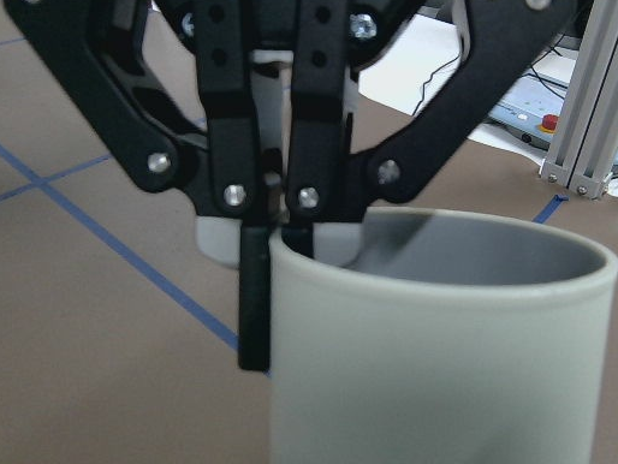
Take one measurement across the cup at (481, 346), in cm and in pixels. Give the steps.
True size ~ 7.7 cm
Endpoints: (272, 344), (605, 348)
Apparent size = sqrt((605 - 272)**2 + (348 - 344)**2) = 333 px
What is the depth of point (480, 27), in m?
0.124
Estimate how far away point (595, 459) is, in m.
0.350
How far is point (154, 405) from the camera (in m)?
0.359
